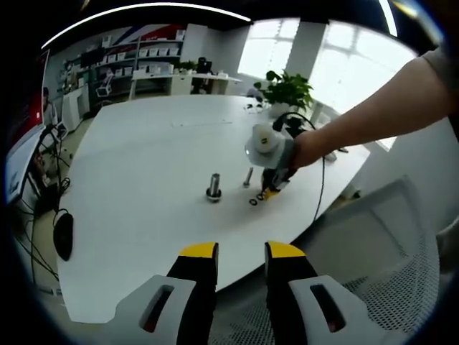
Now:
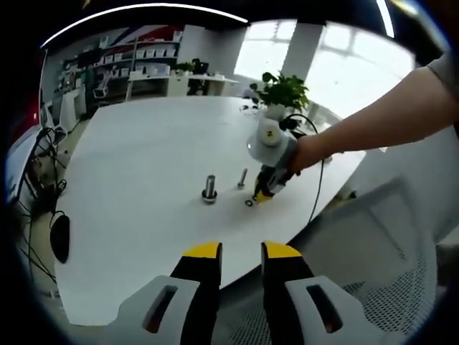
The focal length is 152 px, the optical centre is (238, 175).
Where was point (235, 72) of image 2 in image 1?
[239, 71]
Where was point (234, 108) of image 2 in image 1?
[238, 106]
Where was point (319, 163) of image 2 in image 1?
[320, 162]
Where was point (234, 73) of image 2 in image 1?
[238, 72]
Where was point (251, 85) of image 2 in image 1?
[255, 84]
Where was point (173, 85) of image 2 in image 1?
[177, 84]
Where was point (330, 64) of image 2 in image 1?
[333, 62]
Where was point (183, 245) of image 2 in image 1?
[187, 243]
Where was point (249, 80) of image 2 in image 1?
[253, 78]
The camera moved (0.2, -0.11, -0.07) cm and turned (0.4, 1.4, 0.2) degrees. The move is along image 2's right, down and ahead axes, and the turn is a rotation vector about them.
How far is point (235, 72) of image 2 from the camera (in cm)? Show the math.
Same point in image 1: (239, 71)
Lens distortion: too large to triangulate
Depth by eye ≈ 393.2 cm
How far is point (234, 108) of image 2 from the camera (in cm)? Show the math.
Same point in image 1: (238, 106)
Lens distortion: too large to triangulate
Depth by eye ≈ 101.1 cm
